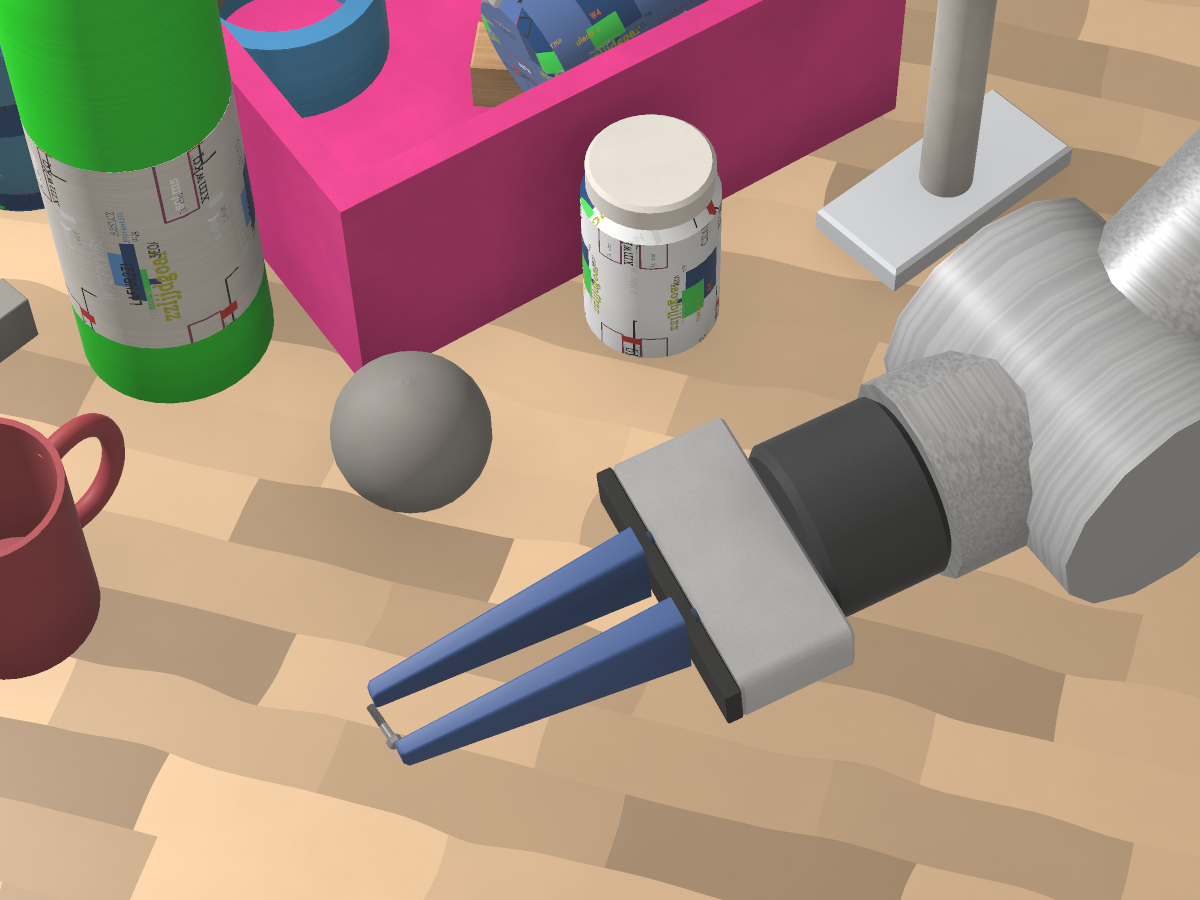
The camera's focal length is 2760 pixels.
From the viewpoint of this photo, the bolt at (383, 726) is 92.2 cm away.
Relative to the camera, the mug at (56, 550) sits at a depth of 111.5 cm.
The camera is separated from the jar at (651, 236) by 118.2 cm.
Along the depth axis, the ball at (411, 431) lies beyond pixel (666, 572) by 21.9 cm.
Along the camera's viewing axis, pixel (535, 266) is 125.8 cm out.
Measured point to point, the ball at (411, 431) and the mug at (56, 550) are 15.4 cm apart.
